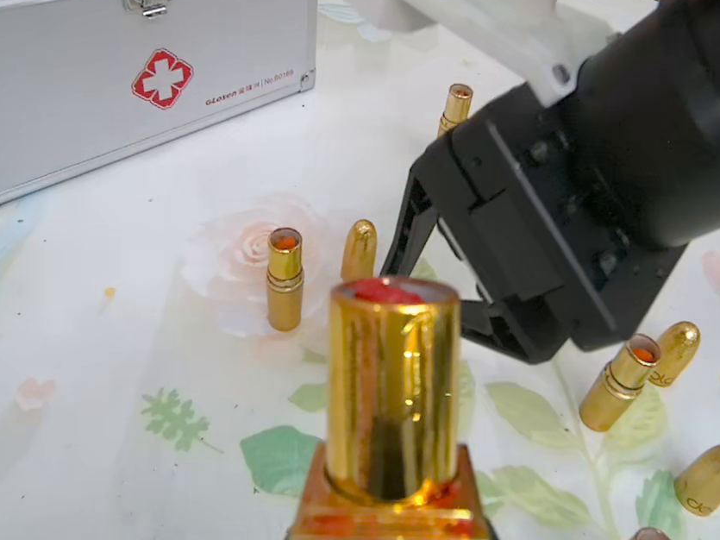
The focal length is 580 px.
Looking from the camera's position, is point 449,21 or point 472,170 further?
point 449,21

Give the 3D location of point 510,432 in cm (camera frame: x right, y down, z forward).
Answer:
(7.8, 7.7, 30.0)

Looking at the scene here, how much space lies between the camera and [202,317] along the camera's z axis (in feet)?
1.08

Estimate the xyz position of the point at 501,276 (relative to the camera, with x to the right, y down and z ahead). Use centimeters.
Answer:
(4.1, 0.1, 16.5)

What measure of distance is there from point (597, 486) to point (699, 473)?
4.7cm

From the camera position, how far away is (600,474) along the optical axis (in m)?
0.29

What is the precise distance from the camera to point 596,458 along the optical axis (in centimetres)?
29.4

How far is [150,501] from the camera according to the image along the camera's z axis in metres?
0.27

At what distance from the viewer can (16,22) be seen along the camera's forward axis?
0.31 meters

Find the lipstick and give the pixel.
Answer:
[394, 409]

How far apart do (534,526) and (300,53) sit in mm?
342

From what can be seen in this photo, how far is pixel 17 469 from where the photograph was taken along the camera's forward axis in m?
0.27

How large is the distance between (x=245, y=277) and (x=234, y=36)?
0.530 ft

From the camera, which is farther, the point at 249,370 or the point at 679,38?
the point at 249,370

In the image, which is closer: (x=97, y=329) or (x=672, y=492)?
(x=672, y=492)

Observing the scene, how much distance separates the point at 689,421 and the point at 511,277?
0.21m

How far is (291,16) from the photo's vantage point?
41.7cm

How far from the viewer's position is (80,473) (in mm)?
274
